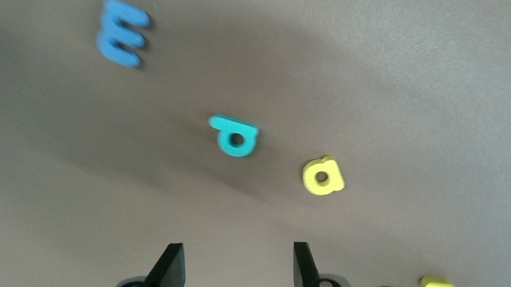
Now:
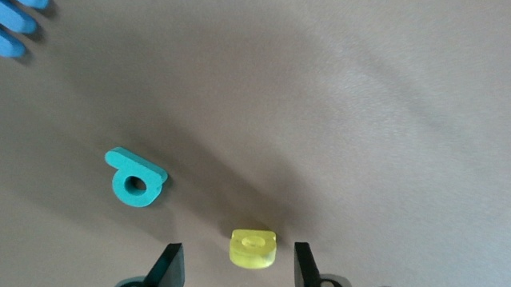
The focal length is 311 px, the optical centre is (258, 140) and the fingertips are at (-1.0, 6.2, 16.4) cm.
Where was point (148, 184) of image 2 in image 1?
[246, 137]
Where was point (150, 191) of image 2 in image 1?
[248, 142]
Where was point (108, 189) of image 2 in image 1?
[213, 147]
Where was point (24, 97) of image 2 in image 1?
[144, 93]
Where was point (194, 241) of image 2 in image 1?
[281, 180]
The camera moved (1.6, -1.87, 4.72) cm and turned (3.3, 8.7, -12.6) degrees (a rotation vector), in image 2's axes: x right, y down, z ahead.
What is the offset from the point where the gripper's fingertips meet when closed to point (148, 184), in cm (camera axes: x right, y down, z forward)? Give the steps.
Match in image 1: (246, 137)
Lens distortion: small
Without the rotation = (246, 137) rotated by (-3.3, -8.7, 12.6) degrees = (197, 147)
Disparity in x = 197 - 148 = 49 px
Pixels from centre = 197 - 258 = -61 px
Depth = (focal length × move right - pixels from centre × move ahead) / disparity = (311 × 1.6 - (-61) × 4.72) / 49 = (497.6 - (-287.92)) / 49 = 785.52 / 49 = 16.0 cm
Right of the camera = (x - centre x) × depth / focal length = (148 - 258) × 16.0 / 311 = -5.7 cm
Down from the camera = (y - centre y) × depth / focal length = (184 - 140) × 16.0 / 311 = 2.3 cm
From the fingertips = (right, down, depth) - fingertips = (-5.7, 2.3, 16.0) - (-1.0, 6.2, 16.4) = (-4.7, -3.9, -0.4) cm
Between the fingers? no
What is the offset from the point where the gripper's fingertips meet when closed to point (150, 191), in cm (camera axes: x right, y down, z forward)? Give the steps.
Match in image 1: (248, 142)
Lens distortion: small
Without the rotation = (248, 142) rotated by (-3.3, -8.7, 12.6) degrees = (198, 152)
Disparity in x = 198 - 150 = 48 px
Pixels from centre = 198 - 258 = -60 px
Depth = (focal length × move right - pixels from centre × move ahead) / disparity = (311 × 1.6 - (-60) × 4.72) / 48 = (497.6 - (-283.2)) / 48 = 780.8 / 48 = 16.3 cm
Right of the camera = (x - centre x) × depth / focal length = (150 - 258) × 16.3 / 311 = -5.7 cm
Down from the camera = (y - centre y) × depth / focal length = (191 - 140) × 16.3 / 311 = 2.7 cm
From the fingertips = (right, down, depth) - fingertips = (-5.7, 2.7, 16.3) - (-1.0, 6.2, 16.4) = (-4.7, -3.5, -0.1) cm
Between the fingers? no
